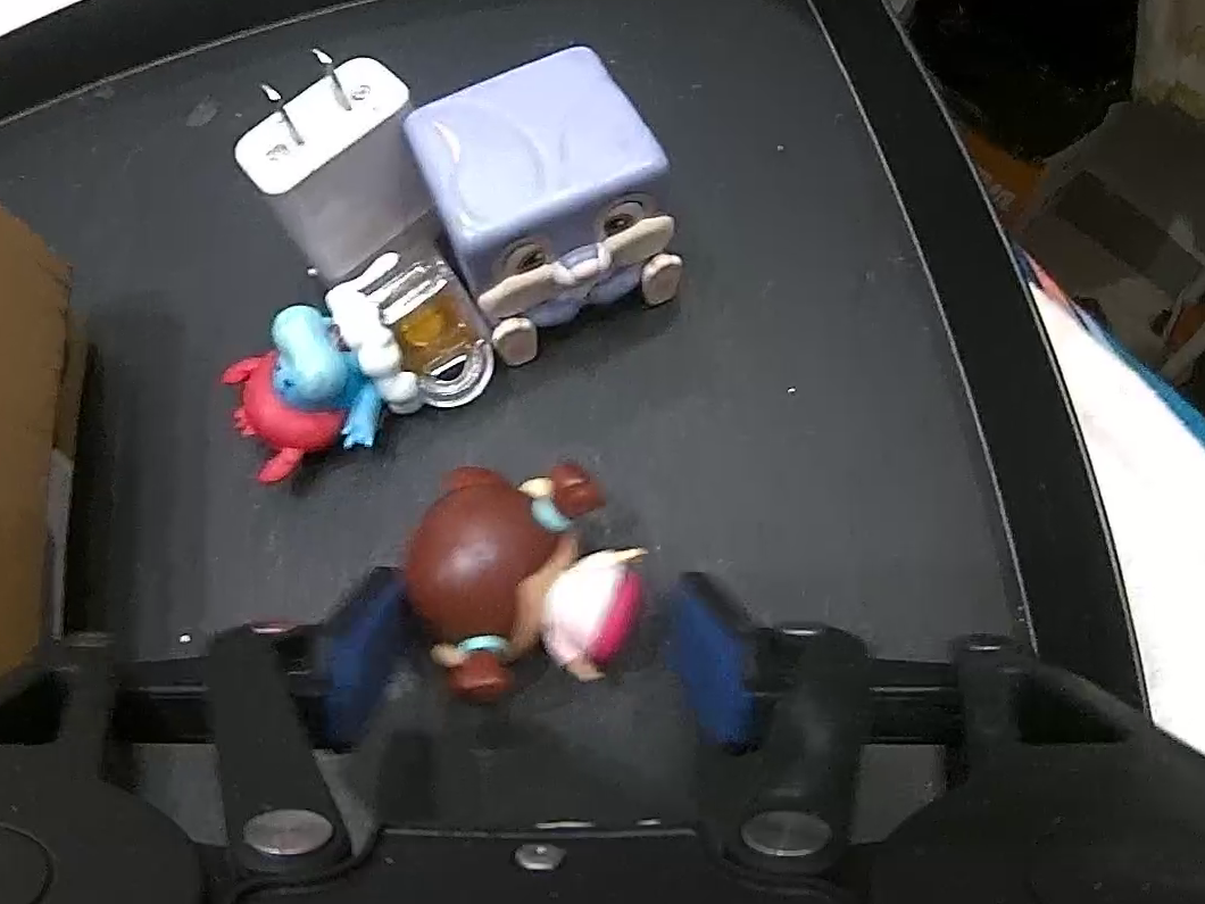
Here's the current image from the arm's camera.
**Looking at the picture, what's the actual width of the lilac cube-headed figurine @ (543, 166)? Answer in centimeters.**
4.5 cm

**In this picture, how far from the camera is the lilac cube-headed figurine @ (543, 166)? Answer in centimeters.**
16.1 cm

